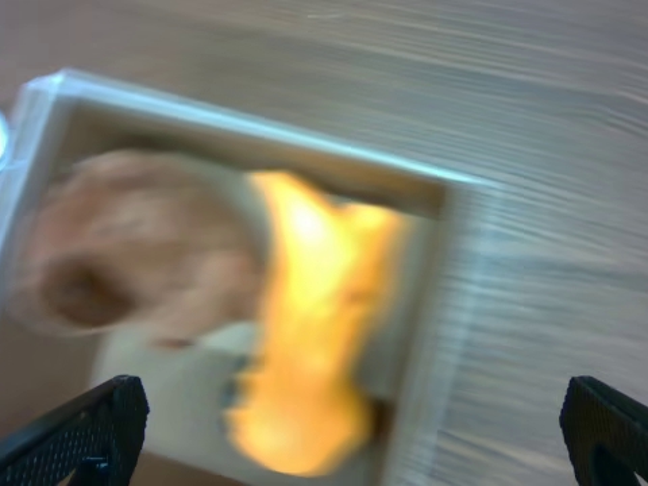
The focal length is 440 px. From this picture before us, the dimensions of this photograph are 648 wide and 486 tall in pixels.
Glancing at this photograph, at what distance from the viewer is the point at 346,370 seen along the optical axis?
21.4cm

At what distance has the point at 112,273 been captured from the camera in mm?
180

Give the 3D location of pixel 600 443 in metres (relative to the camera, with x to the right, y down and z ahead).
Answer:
(0.051, 0.037, 0.077)

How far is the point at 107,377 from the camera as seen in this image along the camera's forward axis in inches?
11.03

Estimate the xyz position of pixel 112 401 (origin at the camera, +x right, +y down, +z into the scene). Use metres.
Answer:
(-0.040, 0.030, 0.086)

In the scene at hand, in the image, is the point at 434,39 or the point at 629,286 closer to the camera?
the point at 629,286

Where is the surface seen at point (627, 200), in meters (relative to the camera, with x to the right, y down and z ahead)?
(0.182, -0.025, 0.251)

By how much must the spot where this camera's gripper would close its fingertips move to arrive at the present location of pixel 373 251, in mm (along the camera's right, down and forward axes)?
(19, -30, 114)

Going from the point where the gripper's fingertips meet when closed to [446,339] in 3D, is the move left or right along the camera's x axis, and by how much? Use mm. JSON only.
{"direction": "right", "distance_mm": 68}

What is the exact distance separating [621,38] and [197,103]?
0.891 ft

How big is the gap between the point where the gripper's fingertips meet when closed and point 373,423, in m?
0.18

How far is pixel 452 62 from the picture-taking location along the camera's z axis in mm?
272

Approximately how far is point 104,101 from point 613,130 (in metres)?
0.28

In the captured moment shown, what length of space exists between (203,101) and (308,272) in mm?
155

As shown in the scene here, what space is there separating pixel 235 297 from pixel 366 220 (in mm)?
78

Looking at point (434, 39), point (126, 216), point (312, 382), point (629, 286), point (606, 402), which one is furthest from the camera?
point (434, 39)

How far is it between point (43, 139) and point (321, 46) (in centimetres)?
17.1

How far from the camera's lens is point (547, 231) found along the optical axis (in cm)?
25.5

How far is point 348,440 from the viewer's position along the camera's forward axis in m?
0.21

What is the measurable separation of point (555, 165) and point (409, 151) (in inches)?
3.49

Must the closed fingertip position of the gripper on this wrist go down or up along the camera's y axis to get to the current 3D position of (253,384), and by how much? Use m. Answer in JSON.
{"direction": "down", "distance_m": 0.031}

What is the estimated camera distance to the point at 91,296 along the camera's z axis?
0.18 m

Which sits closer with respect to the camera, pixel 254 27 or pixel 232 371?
pixel 232 371

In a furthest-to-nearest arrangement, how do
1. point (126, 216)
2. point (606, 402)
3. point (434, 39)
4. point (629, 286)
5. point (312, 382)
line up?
point (434, 39) → point (629, 286) → point (312, 382) → point (126, 216) → point (606, 402)

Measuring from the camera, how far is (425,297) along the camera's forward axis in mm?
260

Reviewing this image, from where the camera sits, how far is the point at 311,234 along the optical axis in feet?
0.68
